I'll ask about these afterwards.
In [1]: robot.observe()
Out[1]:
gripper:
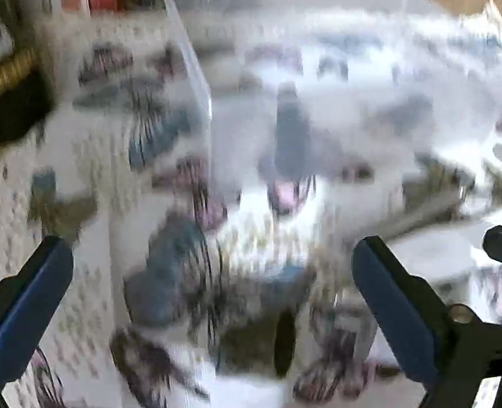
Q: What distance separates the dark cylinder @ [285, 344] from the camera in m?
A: 0.161
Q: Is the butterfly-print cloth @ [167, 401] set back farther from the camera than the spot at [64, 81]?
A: No
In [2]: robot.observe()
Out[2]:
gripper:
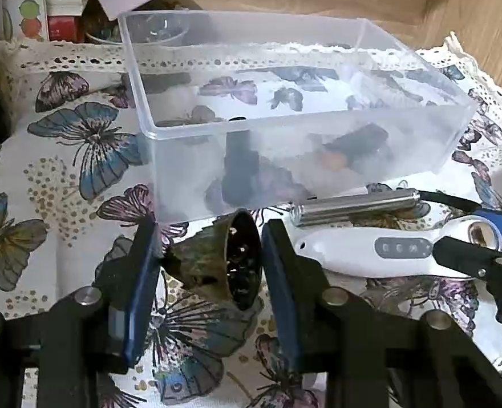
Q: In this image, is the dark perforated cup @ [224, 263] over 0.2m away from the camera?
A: No
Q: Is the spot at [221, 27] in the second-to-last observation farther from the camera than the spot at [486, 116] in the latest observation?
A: No
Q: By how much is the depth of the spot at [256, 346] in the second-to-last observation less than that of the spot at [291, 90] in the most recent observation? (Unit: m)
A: 0.174
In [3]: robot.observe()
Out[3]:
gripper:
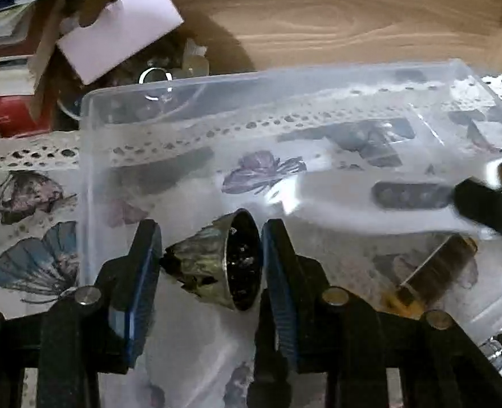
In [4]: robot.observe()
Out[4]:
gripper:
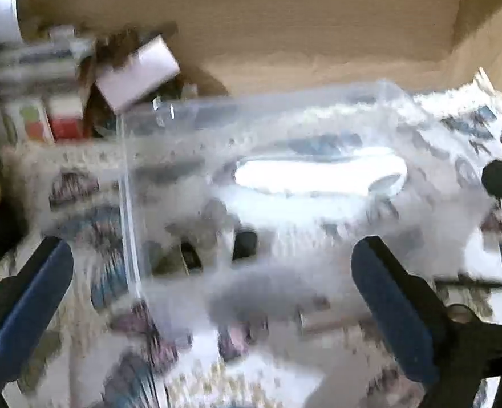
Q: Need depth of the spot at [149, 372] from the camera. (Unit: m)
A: 0.186
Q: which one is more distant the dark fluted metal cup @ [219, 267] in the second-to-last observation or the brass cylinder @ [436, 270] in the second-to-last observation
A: brass cylinder
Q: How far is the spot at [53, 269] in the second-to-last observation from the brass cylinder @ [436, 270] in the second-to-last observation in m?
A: 0.216
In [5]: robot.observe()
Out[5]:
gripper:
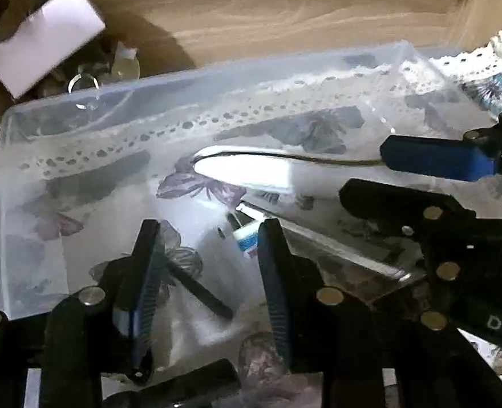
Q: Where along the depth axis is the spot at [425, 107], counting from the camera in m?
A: 0.285
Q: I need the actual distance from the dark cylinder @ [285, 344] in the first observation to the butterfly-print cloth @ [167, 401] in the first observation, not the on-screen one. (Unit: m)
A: 0.061
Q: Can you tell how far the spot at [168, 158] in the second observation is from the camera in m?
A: 0.159
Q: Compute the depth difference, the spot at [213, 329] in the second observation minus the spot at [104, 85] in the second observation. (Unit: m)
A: -0.098
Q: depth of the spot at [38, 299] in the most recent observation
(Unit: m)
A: 0.154
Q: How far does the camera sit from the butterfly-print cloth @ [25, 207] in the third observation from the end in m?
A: 0.177
